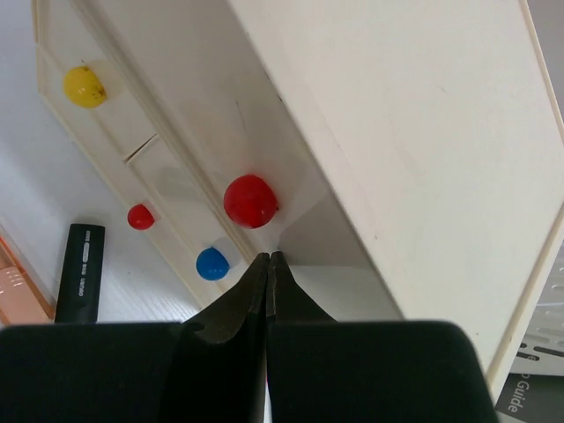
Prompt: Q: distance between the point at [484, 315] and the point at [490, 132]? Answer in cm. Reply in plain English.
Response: From the point at [484, 315] to the point at [490, 132] it is 7.4cm.

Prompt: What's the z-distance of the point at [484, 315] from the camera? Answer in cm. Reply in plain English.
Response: The distance from the camera to the point at [484, 315] is 13.4cm.

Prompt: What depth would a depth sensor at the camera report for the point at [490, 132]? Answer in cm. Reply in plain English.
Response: The camera sees the point at [490, 132] at a depth of 14.4cm.

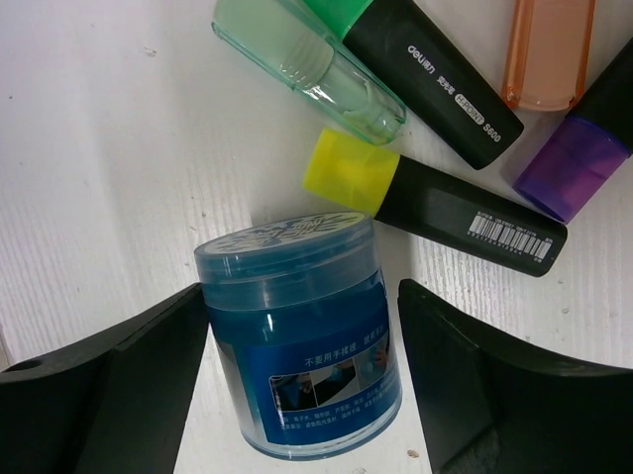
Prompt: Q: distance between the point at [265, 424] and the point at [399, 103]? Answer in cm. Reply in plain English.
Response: From the point at [265, 424] to the point at [399, 103] it is 12.2cm.

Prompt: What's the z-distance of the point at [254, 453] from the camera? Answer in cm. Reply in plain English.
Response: The distance from the camera to the point at [254, 453] is 19.9cm.

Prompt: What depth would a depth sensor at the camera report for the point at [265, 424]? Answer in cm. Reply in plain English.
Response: The camera sees the point at [265, 424] at a depth of 11.7cm.

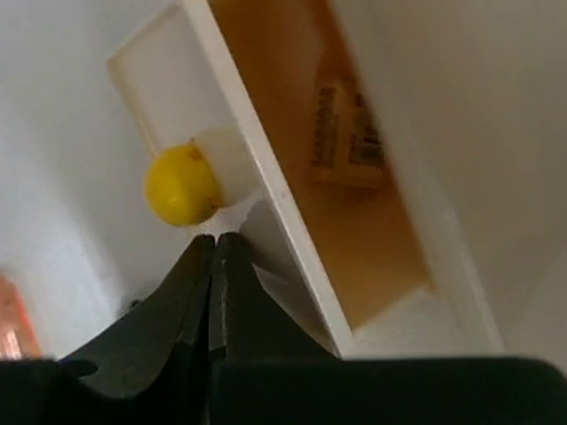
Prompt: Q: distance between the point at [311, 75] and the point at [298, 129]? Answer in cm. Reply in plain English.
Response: From the point at [311, 75] to the point at [298, 129] it is 1.2cm.

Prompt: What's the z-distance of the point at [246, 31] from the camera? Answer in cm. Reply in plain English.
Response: The distance from the camera to the point at [246, 31] is 12.6cm.

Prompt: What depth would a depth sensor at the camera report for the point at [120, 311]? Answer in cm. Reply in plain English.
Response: The camera sees the point at [120, 311] at a depth of 25.9cm.

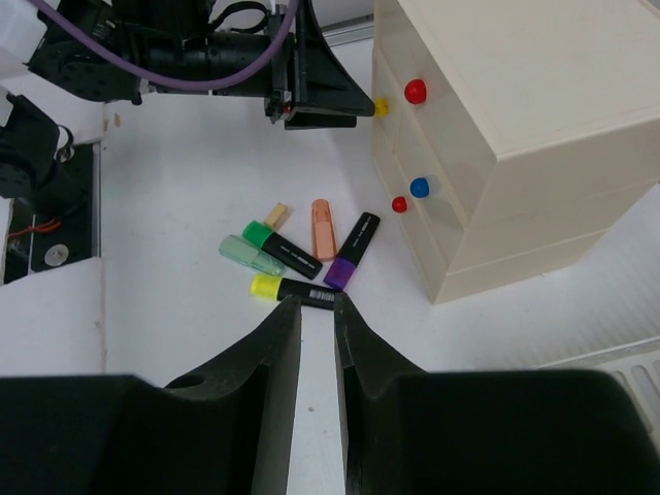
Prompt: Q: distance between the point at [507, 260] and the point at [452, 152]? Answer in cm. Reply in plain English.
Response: From the point at [507, 260] to the point at [452, 152] it is 14.2cm.

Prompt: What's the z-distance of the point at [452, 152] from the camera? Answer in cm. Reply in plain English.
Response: The distance from the camera to the point at [452, 152] is 29.6cm.

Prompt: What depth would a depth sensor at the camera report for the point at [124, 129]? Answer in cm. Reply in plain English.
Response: The camera sees the point at [124, 129] at a depth of 60.6cm.

